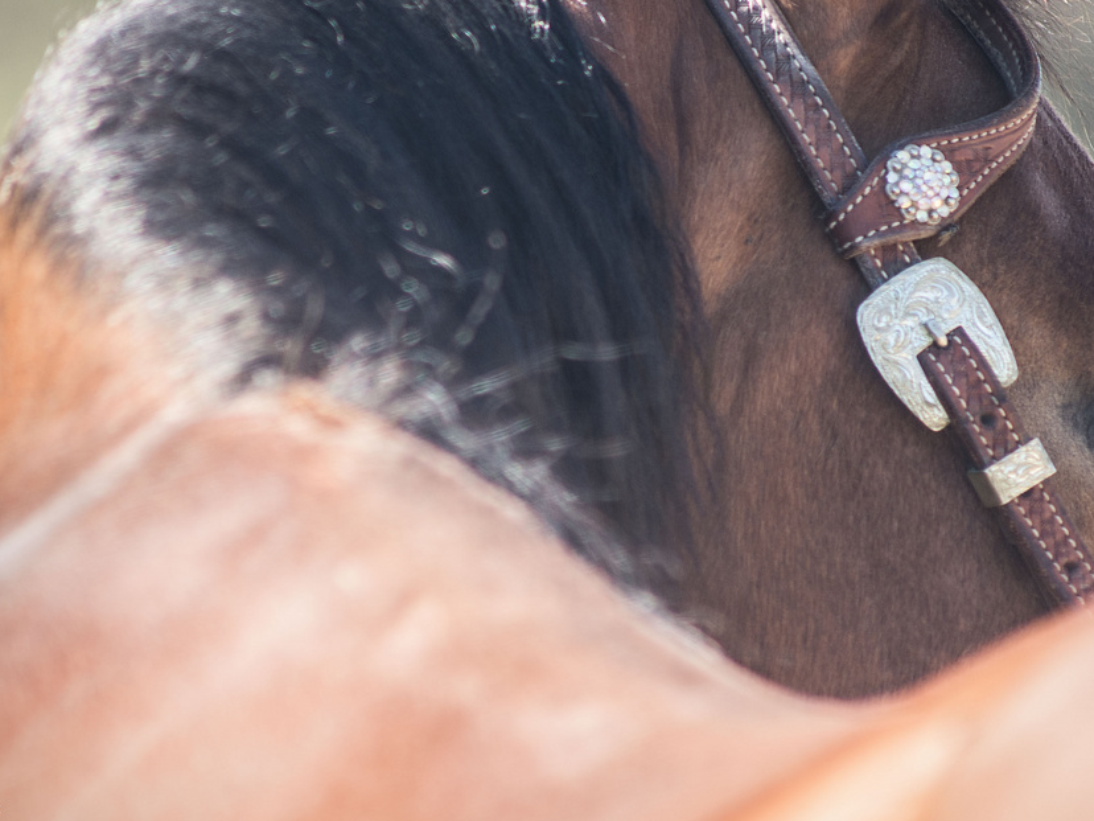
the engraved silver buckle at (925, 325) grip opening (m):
0.047
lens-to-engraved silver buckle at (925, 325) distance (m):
0.597
